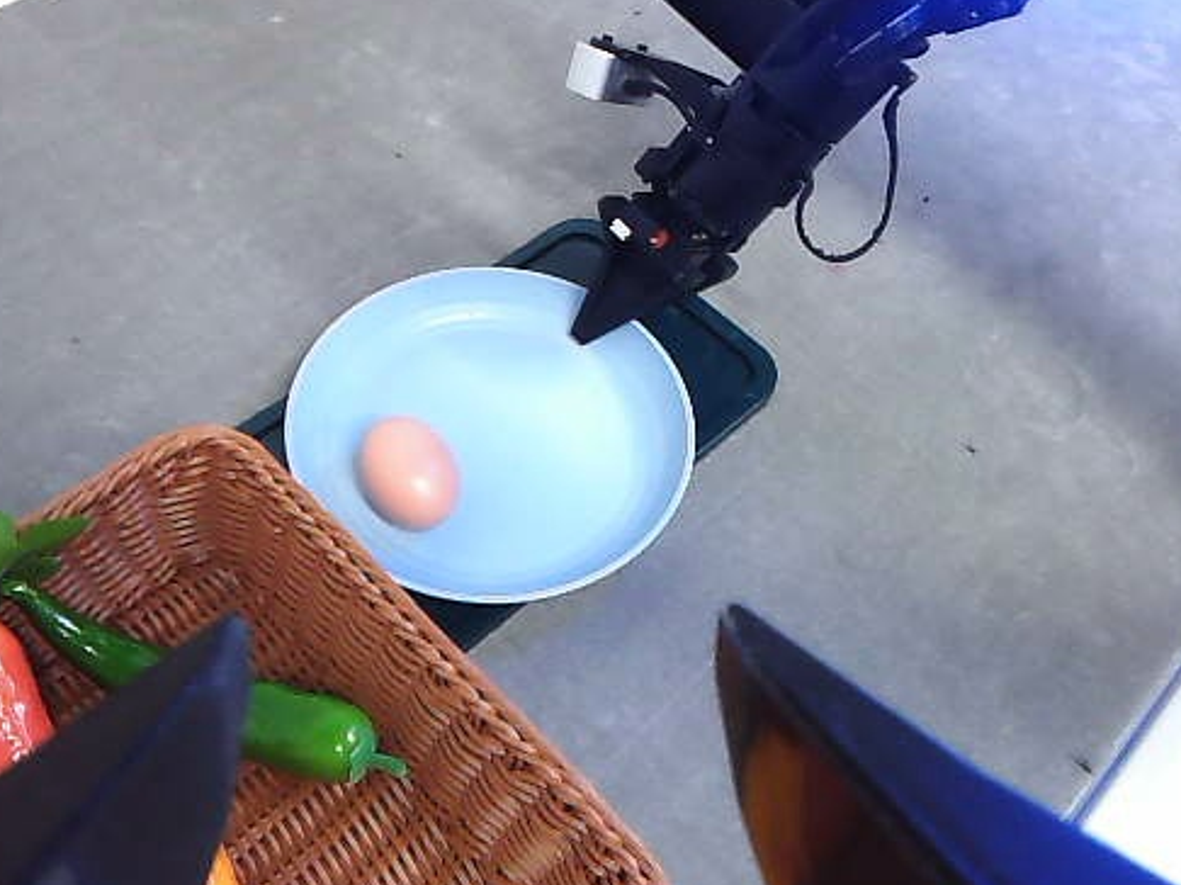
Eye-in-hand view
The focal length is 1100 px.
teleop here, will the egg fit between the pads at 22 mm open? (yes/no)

no

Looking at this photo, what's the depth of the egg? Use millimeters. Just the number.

537

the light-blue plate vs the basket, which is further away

light-blue plate

